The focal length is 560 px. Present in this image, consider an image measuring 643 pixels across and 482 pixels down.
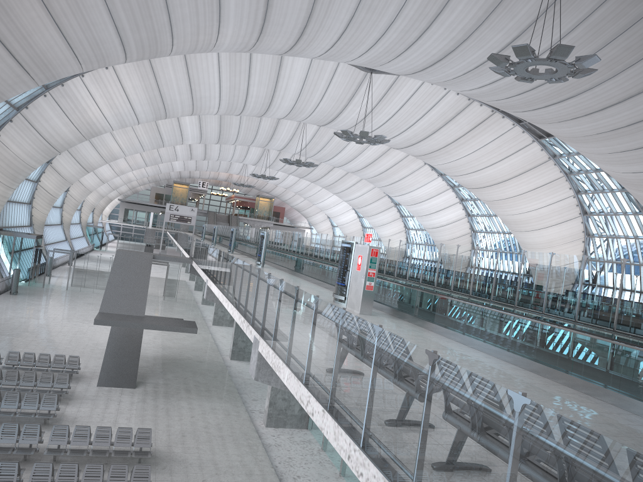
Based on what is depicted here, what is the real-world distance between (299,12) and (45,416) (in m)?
18.7

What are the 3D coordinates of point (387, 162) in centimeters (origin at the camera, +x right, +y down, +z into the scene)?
(748, -891, 6344)

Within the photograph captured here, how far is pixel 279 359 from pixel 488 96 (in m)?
29.3

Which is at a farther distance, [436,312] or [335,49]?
[335,49]

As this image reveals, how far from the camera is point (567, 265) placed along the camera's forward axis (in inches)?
452

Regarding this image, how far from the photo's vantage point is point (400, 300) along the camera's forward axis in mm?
15237

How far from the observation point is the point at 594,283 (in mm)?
10703

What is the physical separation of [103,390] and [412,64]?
21963 mm

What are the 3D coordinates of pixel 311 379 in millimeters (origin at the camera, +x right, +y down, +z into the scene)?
(-111, 1575, 6333)

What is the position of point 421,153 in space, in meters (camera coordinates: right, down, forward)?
(8.95, -7.88, 50.10)

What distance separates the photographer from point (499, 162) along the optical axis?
47.1 m

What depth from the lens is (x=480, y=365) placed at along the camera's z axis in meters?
9.58

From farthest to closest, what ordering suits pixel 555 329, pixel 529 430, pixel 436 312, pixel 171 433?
pixel 171 433 > pixel 436 312 > pixel 555 329 > pixel 529 430

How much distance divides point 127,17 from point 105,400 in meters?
14.9

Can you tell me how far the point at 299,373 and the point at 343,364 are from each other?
157 cm

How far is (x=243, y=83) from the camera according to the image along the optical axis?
40203 mm

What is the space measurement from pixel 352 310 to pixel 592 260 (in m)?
6.31

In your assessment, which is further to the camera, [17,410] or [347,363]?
[17,410]

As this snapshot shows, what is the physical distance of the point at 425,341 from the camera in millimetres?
11495

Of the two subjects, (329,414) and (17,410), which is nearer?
(329,414)

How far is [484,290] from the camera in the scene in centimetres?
1417

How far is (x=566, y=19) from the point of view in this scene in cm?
2491

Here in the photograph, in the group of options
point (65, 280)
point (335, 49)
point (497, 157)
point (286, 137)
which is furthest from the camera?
point (286, 137)
